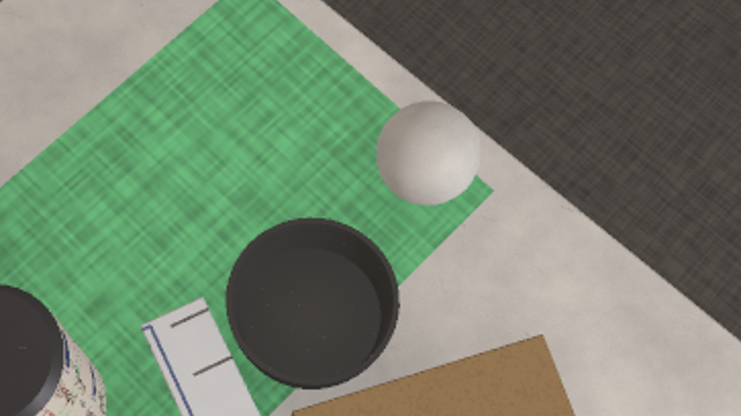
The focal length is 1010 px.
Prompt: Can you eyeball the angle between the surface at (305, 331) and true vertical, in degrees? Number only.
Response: 90

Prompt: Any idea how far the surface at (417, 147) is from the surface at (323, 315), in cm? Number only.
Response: 10.3

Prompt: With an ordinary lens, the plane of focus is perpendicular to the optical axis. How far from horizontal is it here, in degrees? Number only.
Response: 22

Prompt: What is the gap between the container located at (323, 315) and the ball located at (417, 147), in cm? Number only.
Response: 3.4

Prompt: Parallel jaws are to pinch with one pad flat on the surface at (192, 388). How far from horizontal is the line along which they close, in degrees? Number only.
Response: 90

